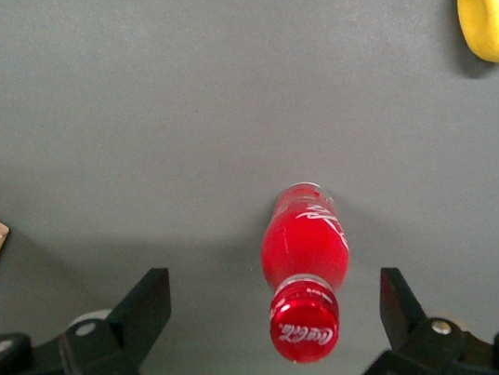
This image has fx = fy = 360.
1. Measure the gap from the fingertips to the coke bottle. A rough figure will do. Answer "absent" if you can't see it.
about 3 cm
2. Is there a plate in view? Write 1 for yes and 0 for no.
0
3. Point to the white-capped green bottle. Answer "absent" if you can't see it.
absent
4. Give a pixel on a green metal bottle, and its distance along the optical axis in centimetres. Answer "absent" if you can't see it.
absent
